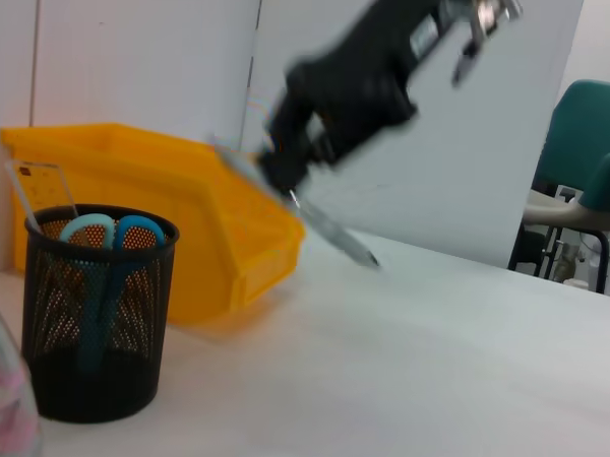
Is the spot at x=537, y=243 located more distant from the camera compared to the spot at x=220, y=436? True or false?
true

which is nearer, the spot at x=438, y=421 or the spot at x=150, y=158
the spot at x=438, y=421

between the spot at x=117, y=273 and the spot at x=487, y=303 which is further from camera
the spot at x=487, y=303

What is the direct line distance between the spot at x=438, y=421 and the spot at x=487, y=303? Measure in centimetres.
27.2 cm

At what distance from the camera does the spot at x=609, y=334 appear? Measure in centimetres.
62.9 cm

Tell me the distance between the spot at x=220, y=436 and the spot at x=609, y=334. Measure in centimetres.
44.9 cm

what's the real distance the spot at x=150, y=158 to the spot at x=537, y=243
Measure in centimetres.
209.8 cm

